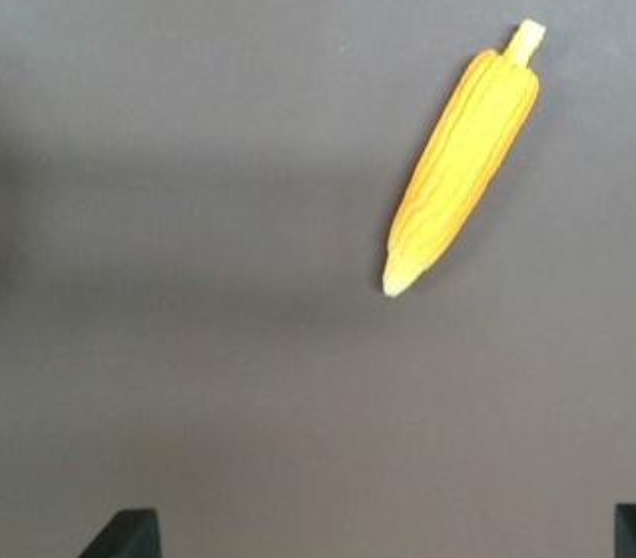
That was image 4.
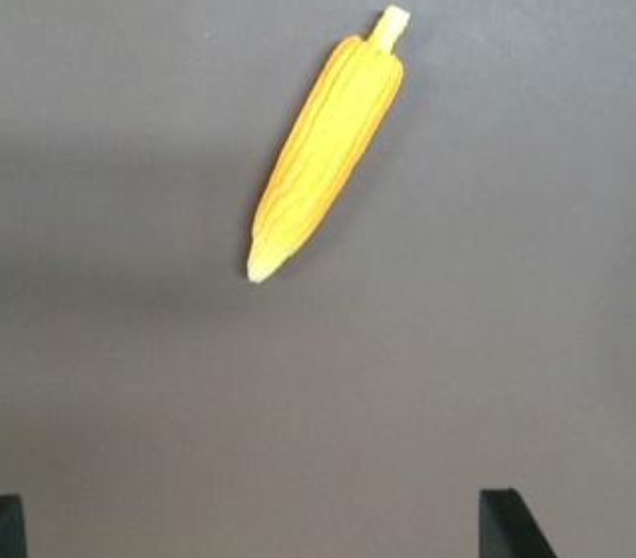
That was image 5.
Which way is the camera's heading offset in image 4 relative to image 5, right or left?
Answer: left
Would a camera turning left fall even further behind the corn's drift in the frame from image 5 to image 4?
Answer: yes
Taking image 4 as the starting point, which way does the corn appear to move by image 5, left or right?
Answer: left
